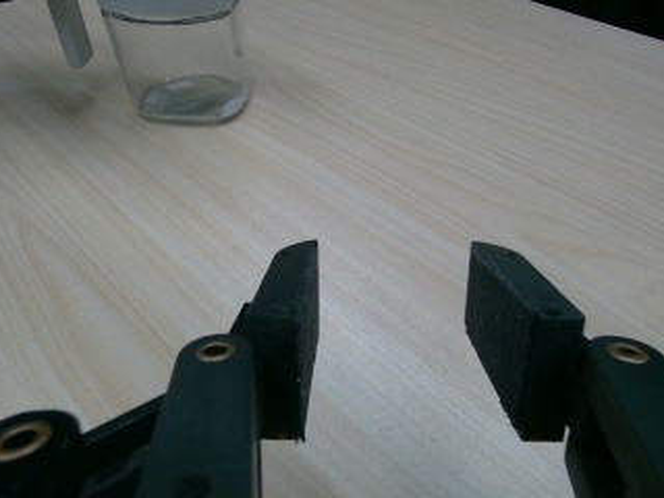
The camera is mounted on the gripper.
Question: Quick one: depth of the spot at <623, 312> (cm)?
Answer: approx. 19.7 centimeters

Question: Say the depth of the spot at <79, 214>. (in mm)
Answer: approx. 236 millimeters

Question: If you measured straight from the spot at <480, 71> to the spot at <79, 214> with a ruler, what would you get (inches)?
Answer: approx. 12.1 inches

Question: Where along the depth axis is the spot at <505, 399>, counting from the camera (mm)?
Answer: approx. 81 millimeters

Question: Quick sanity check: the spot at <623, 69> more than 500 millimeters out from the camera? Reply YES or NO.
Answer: NO

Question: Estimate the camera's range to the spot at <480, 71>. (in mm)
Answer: approx. 362 millimeters

